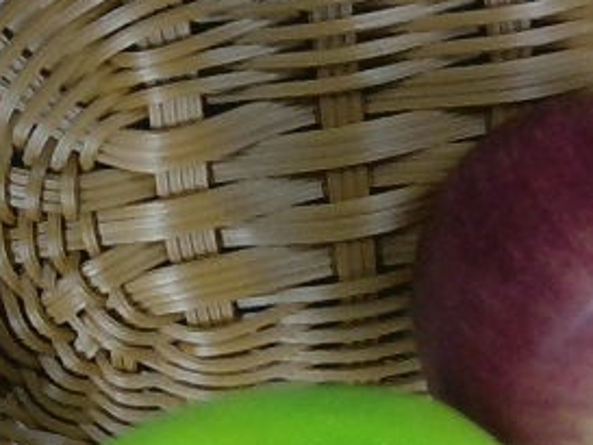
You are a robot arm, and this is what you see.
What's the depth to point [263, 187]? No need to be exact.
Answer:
Estimated at 20cm.
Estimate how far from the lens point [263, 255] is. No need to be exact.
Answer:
About 21cm.
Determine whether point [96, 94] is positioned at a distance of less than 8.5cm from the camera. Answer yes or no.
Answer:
No.
